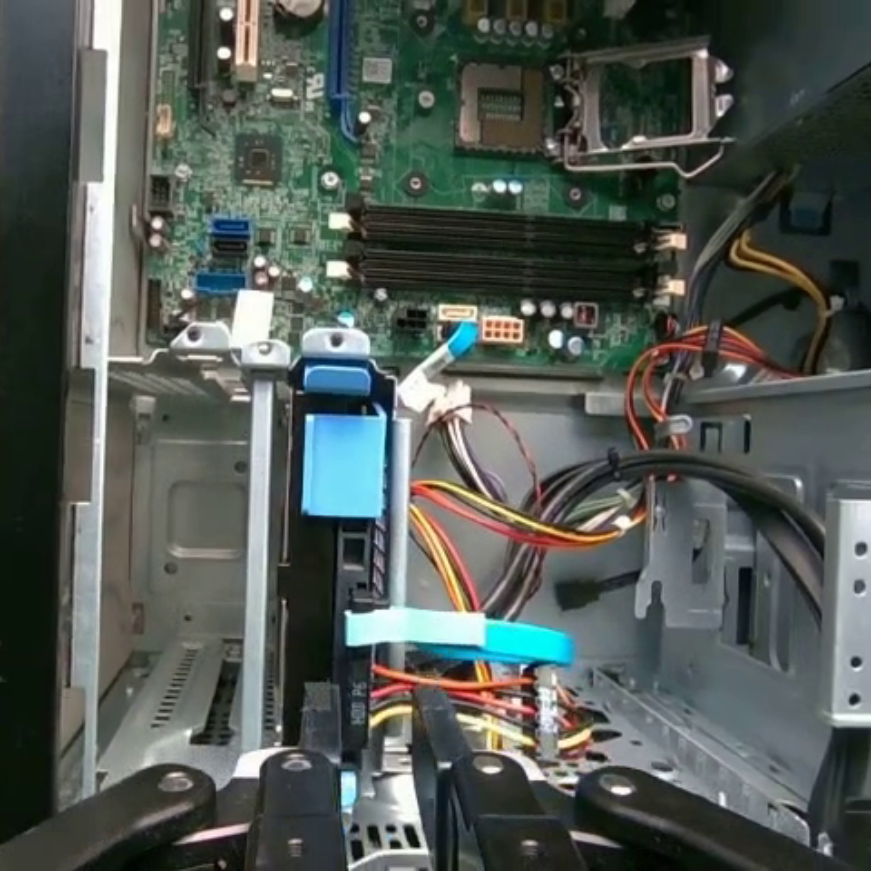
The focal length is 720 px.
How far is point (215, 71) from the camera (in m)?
0.319
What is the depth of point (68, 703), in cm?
17.0
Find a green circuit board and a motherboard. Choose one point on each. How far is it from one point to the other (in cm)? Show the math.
Green circuit board: at (262, 153), depth: about 32.2 cm
Motherboard: at (362, 162), depth: about 32.6 cm
Gap across the image: about 4.5 cm
Depth gap = 32.6 - 32.2 = 0.4 cm
Straight-line distance = sqrt(gap across the image^2 + depth gap^2) = sqrt(4.5^2 + 0.4^2) = 4.5 cm
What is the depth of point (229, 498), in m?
0.338
